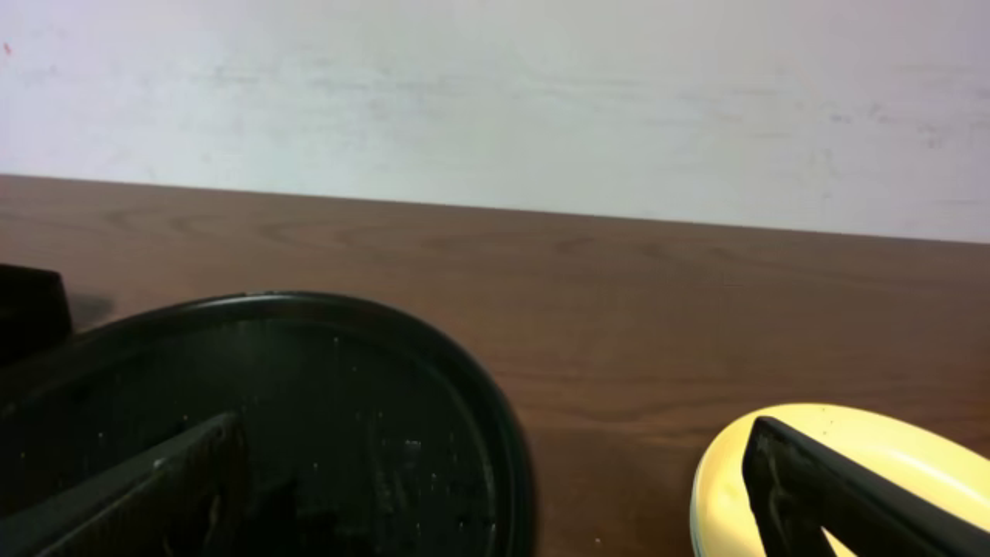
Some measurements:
To aim the arm at the yellow plate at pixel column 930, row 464, jog it 22.0 cm right and 11.9 cm down.
Depth-wise, along the approach, the round tray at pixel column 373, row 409 lies in front of the fingers by 16.9 cm.
To be level with the yellow plate, the gripper must still advance 11.8 cm.
The round tray is positioned to the gripper's left.
